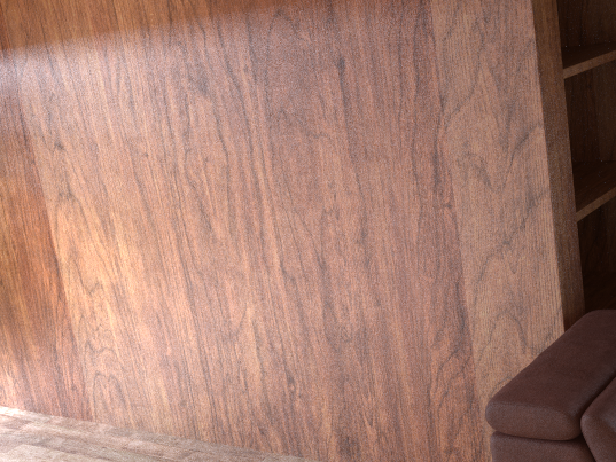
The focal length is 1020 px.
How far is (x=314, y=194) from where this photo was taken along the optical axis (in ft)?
9.82

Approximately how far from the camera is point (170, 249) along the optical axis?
11.2 ft

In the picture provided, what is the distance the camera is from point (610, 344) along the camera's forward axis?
2.34 metres

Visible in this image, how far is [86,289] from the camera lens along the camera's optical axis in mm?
3720

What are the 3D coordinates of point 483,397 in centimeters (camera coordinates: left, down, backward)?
(-49, 47, -284)

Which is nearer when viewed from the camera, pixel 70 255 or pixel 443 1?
pixel 443 1

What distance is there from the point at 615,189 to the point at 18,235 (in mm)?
2199

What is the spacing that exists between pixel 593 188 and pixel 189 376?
150cm

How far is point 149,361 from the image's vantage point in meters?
3.62

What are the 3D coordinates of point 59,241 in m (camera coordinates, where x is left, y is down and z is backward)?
(0.92, 0.04, -3.74)

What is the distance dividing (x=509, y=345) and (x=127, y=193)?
56.2 inches

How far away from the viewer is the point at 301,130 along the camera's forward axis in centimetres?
296

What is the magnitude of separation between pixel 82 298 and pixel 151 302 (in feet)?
1.20

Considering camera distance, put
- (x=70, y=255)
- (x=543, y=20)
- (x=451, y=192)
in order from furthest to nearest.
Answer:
(x=70, y=255) > (x=451, y=192) > (x=543, y=20)

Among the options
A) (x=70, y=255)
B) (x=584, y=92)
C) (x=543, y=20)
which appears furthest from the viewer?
(x=70, y=255)

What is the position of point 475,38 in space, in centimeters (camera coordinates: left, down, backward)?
(-42, -48, -257)

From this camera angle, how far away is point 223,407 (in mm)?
3465

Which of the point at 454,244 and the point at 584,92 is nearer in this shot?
the point at 454,244

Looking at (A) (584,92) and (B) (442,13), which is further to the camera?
(A) (584,92)

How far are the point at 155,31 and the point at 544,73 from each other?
50.1 inches

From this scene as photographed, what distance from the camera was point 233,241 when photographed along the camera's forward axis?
323 centimetres

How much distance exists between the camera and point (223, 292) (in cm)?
332

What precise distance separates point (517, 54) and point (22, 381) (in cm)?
254
